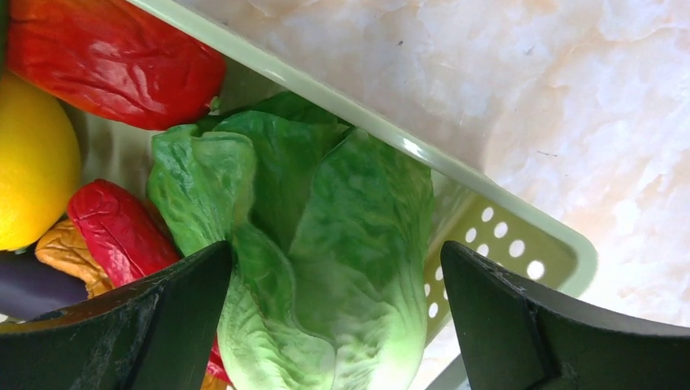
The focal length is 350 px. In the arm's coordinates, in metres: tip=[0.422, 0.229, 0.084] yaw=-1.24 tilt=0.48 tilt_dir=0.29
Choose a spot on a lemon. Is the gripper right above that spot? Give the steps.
Lemon: pixel (39, 148)
Where the gripper would land: (335, 245)
Error right in the image ≈ -0.126 m
Error up in the image ≈ 0.038 m
Image right, in the arm's axes = (cos(yaw), sin(yaw)) = (cos(-1.24), sin(-1.24)) = (0.325, -0.946)
Image up, in the arm's axes = (-sin(yaw), cos(yaw)) = (0.946, 0.325)
Move = error right × image right + error up × image up = -0.126 × (0.325, -0.946) + 0.038 × (0.946, 0.325) = (-0.005, 0.132) m
Target = tip + move = (0.422, 0.229) + (-0.005, 0.132) = (0.417, 0.361) m
Distance to move = √((-0.005)² + 0.132²) = 0.132 m
Lined up (within 0.02 m)? 0.132 ≥ 0.02, so no
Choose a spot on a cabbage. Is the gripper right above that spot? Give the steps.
Cabbage: pixel (322, 325)
Where the gripper would land: (335, 245)
Error right in the image ≈ -0.005 m
Error up in the image ≈ -0.024 m
Image right, in the arm's axes = (cos(yaw), sin(yaw)) = (cos(-1.24), sin(-1.24)) = (0.325, -0.946)
Image up, in the arm's axes = (-sin(yaw), cos(yaw)) = (0.946, 0.325)
Move = error right × image right + error up × image up = -0.005 × (0.325, -0.946) + (-0.024) × (0.946, 0.325) = (-0.024, -0.003) m
Target = tip + move = (0.422, 0.229) + (-0.024, -0.003) = (0.398, 0.226) m
Distance to move = √((-0.024)² + (-0.003)²) = 0.024 m
Lined up (within 0.02 m)? 0.024 ≥ 0.02, so no
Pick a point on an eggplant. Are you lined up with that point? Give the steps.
Eggplant: pixel (39, 290)
Where the gripper would land: (335, 245)
Error right in the image ≈ -0.151 m
Error up in the image ≈ -0.037 m
Image right, in the arm's axes = (cos(yaw), sin(yaw)) = (cos(-1.24), sin(-1.24)) = (0.325, -0.946)
Image up, in the arm's axes = (-sin(yaw), cos(yaw)) = (0.946, 0.325)
Move = error right × image right + error up × image up = -0.151 × (0.325, -0.946) + (-0.037) × (0.946, 0.325) = (-0.084, 0.131) m
Target = tip + move = (0.422, 0.229) + (-0.084, 0.131) = (0.338, 0.360) m
Distance to move = √((-0.084)² + 0.131²) = 0.156 m
Lined up (within 0.02 m)? 0.156 ≥ 0.02, so no
